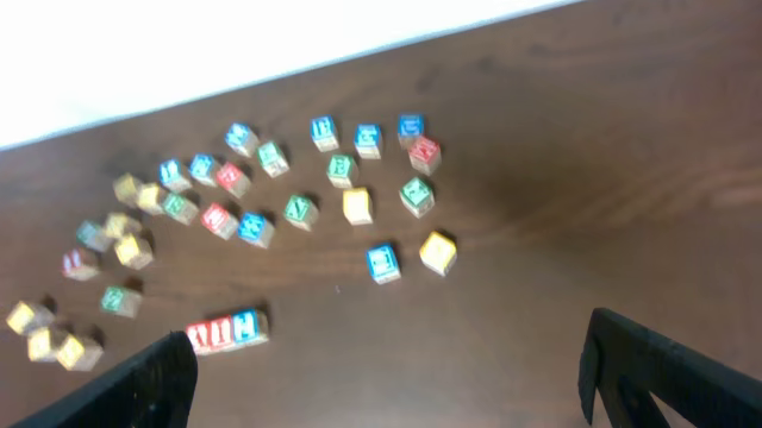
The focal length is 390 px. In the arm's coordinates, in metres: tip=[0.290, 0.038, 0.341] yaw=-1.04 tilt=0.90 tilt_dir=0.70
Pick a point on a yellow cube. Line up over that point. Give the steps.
Yellow cube: at (358, 214)
Where the gripper would land: (445, 390)
Error right in the picture ≈ -0.091 m
Error up in the picture ≈ 0.195 m
Picture right, in the arm's axes = (cos(yaw), sin(yaw)) = (cos(-1.04), sin(-1.04)) = (0.506, -0.862)
Picture up, in the arm's axes = (-sin(yaw), cos(yaw)) = (0.862, 0.506)
Move = error right × picture right + error up × picture up = -0.091 × (0.506, -0.862) + 0.195 × (0.862, 0.506) = (0.122, 0.177) m
Target = tip + move = (0.290, 0.038) + (0.122, 0.177) = (0.412, 0.215) m
Distance to move = √(0.122² + 0.177²) = 0.215 m
Lined up already (within 0.02 m)? 0.215 ≥ 0.02, so no
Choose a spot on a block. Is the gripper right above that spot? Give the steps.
Block: at (382, 260)
Where the gripper would land: (445, 390)
Error right in the picture ≈ -0.061 m
Error up in the picture ≈ 0.133 m
Picture right, in the arm's axes = (cos(yaw), sin(yaw)) = (cos(-1.04), sin(-1.04)) = (0.506, -0.862)
Picture up, in the arm's axes = (-sin(yaw), cos(yaw)) = (0.862, 0.506)
Move = error right × picture right + error up × picture up = -0.061 × (0.506, -0.862) + 0.133 × (0.862, 0.506) = (0.084, 0.120) m
Target = tip + move = (0.290, 0.038) + (0.084, 0.120) = (0.374, 0.158) m
Distance to move = √(0.084² + 0.120²) = 0.146 m
Lined up (within 0.02 m)? 0.146 ≥ 0.02, so no
